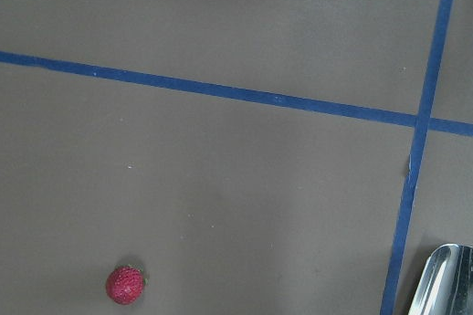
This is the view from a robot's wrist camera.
Q: Could you tell me the width of the strawberry located at (125,282)?
A: 3.1 cm
Q: How far back from the lens is the strawberry located at (125,282)?
A: 35.4 cm
